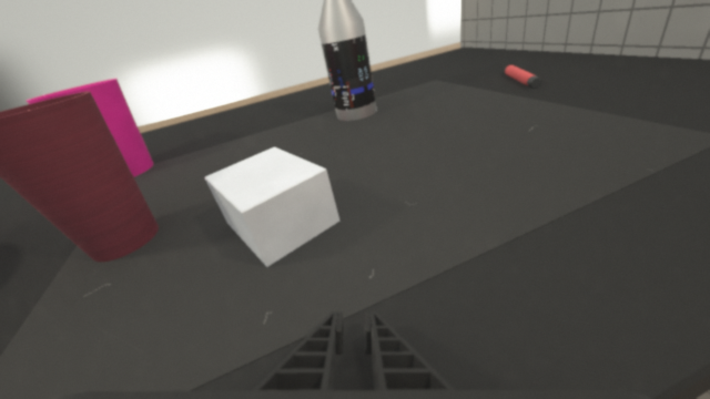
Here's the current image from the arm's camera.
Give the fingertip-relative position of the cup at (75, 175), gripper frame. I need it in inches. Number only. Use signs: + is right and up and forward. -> (-7.2, +2.6, +2.7)
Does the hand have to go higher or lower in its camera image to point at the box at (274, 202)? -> up
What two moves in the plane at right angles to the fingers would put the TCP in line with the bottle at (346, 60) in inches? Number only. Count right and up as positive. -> (-0.3, +8.0)
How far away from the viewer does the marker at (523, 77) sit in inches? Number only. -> 16.1
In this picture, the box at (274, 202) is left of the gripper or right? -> left
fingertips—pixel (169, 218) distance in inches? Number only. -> 8.7
